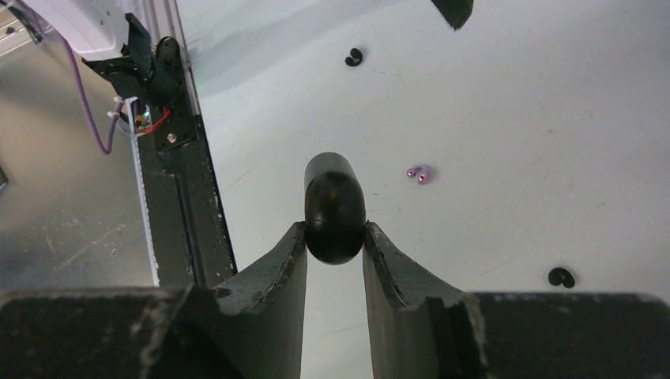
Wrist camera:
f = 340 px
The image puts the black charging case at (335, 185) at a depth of 5.0 inches.
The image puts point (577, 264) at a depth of 15.3 inches.
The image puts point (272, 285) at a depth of 3.1 inches.
